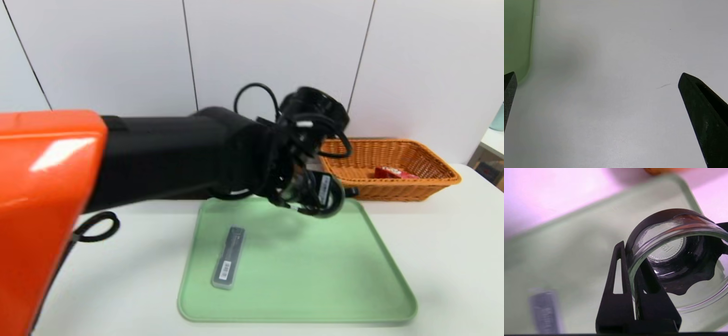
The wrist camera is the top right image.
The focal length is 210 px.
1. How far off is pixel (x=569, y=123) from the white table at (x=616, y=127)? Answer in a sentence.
A string stretched from the white table at (x=616, y=127) to pixel (x=569, y=123) would measure 6.8 cm.
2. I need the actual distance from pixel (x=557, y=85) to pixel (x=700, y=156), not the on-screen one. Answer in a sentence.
The vector from pixel (x=557, y=85) to pixel (x=700, y=156) has a length of 23.6 cm.
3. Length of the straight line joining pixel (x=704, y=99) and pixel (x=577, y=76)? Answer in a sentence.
The segment joining pixel (x=704, y=99) and pixel (x=577, y=76) has a length of 23.0 cm.
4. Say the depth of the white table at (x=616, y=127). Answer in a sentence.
The depth at the white table at (x=616, y=127) is 31.4 cm.
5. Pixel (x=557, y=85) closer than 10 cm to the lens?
No
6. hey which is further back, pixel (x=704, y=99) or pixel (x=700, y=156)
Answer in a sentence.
Of pixel (x=704, y=99) and pixel (x=700, y=156), the more distant from the viewpoint is pixel (x=700, y=156).
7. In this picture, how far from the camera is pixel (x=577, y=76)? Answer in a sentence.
The estimated depth of pixel (x=577, y=76) from the camera is 30.7 cm.
